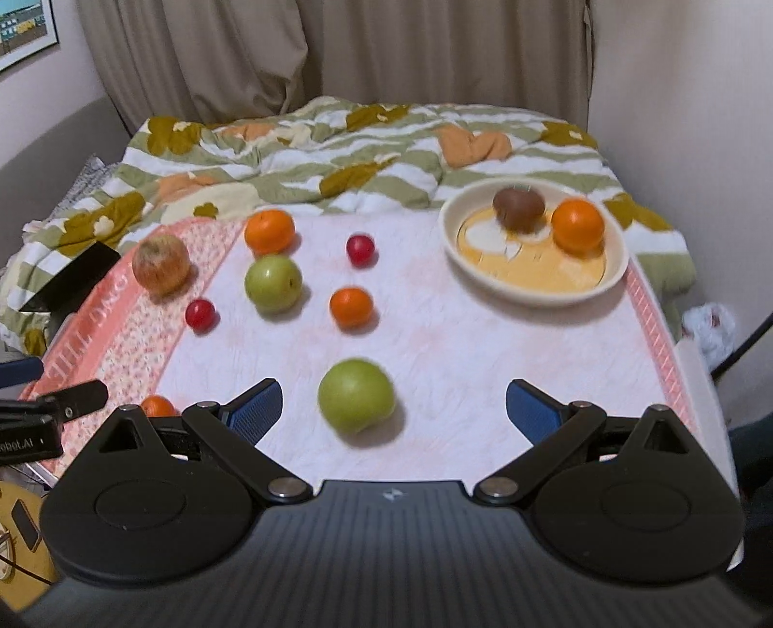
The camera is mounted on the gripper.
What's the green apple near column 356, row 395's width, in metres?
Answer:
roughly 0.051 metres
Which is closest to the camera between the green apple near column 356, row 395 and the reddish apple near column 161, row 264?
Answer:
the green apple
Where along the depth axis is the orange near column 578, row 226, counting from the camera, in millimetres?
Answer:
roughly 320 millimetres
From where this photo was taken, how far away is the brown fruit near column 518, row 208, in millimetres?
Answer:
roughly 356 millimetres
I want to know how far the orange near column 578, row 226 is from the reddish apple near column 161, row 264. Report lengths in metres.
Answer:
roughly 0.437 metres
